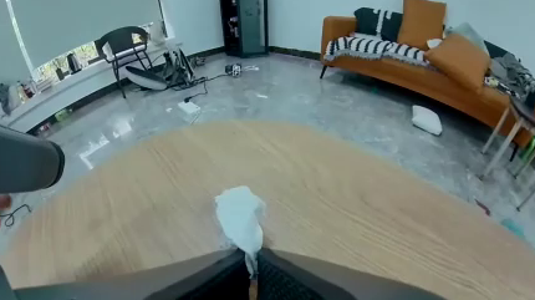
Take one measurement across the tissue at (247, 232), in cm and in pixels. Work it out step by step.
Actual size ≈ 2.4 cm
Endpoints: (223, 232), (263, 232)
Apparent size = 263 - 223 = 40 px
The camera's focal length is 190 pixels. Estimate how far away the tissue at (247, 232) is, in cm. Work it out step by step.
Distance = focal length × actual size / apparent size = 190 × 2.4 / 40 = 11.4 cm
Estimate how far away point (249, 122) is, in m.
0.229
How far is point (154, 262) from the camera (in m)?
0.110
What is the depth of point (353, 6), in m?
1.410
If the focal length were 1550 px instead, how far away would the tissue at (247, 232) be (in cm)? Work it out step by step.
Distance = focal length × actual size / apparent size = 1550 × 2.4 / 40 = 93.0 cm
